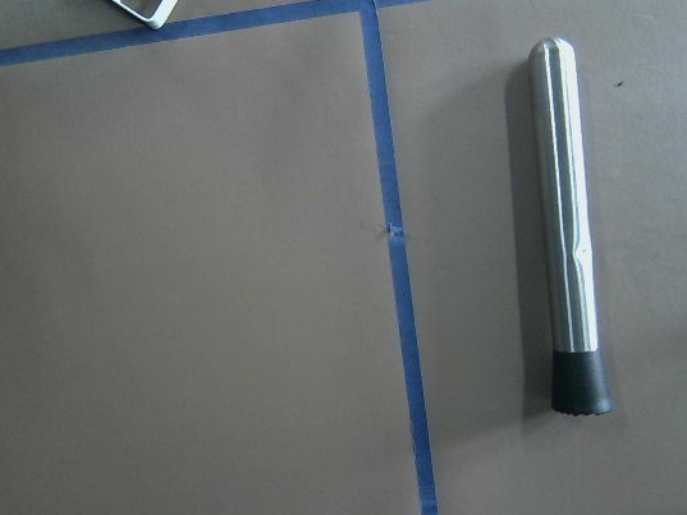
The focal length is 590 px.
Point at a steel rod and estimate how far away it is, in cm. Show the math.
Pixel: (569, 224)
Opposite edges: (556, 38), (582, 414)
Apparent size = √((582 - 556)² + (414 - 38)²) = 377 px
Real size ≈ 20.7 cm
Distance from the camera = focal length × real size / apparent size = 590 × 20.7 / 377 = 32.4 cm
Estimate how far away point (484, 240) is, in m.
0.349
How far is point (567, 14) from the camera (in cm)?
33.7
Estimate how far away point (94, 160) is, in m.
0.356
